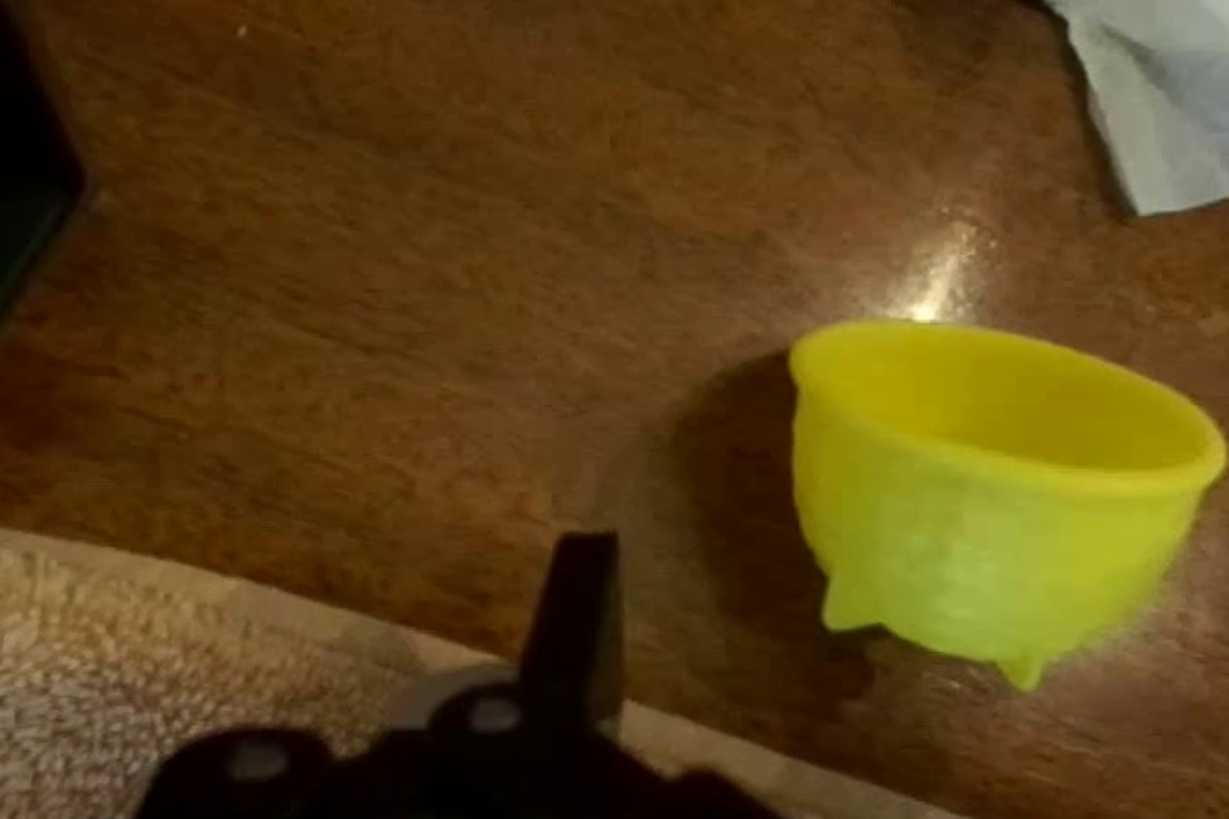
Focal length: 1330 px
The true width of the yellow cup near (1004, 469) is 5.0cm.
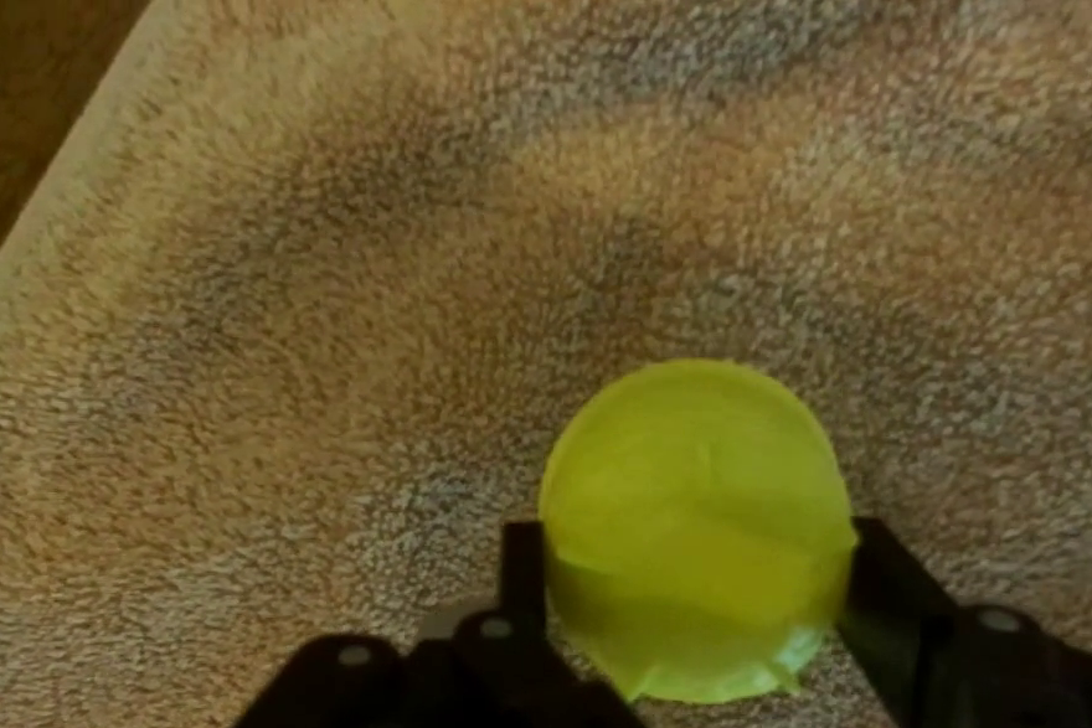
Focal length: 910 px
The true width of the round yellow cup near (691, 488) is 4.9cm.
